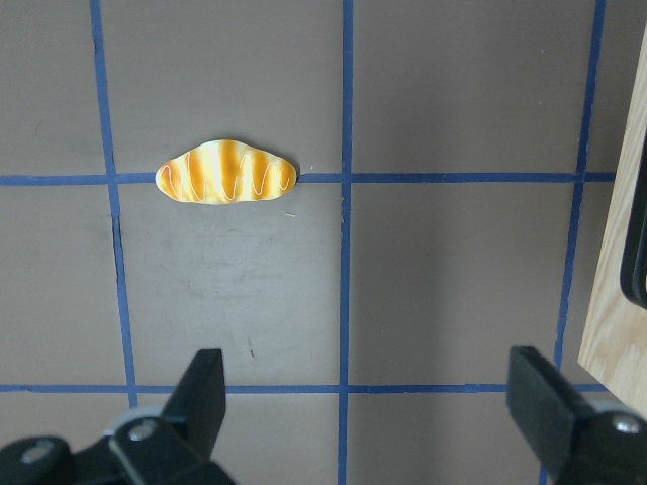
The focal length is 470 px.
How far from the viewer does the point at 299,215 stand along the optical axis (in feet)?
1.62

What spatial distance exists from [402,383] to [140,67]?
0.43 meters

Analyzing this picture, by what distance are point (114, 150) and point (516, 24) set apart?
0.41 m

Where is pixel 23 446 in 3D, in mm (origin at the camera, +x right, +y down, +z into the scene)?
(-60, 40, 92)

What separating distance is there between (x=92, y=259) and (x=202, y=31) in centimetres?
26.0

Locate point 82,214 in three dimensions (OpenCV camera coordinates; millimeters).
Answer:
(-259, -27, 491)

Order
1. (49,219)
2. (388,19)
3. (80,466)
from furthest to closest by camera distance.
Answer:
(49,219)
(388,19)
(80,466)

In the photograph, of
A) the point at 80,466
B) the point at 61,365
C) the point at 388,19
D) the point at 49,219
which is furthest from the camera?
the point at 61,365

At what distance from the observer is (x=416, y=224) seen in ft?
1.63

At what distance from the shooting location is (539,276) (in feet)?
1.67

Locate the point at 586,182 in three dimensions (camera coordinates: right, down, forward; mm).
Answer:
(263, -60, 487)

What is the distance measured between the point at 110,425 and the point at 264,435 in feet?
0.58

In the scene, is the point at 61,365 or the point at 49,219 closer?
the point at 49,219

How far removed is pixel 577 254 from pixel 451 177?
162mm

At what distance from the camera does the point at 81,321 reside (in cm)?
51.8

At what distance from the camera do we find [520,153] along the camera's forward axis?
1.573 feet

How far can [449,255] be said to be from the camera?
0.50 m

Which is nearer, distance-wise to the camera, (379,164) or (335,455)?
(379,164)

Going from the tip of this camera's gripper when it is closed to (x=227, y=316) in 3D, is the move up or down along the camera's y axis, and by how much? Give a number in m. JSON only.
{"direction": "down", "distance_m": 0.044}

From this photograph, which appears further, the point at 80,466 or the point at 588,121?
the point at 588,121

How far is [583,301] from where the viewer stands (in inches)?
20.30

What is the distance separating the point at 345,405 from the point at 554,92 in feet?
1.31

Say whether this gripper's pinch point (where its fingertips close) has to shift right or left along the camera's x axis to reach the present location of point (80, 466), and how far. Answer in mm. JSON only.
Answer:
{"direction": "left", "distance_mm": 62}

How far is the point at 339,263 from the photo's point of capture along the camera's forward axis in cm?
50.4

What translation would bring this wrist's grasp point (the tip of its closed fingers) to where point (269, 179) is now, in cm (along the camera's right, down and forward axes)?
(-7.2, -9.9, 30.2)

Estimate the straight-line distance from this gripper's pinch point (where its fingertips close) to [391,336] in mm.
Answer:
375

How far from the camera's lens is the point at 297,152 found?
18.82 inches
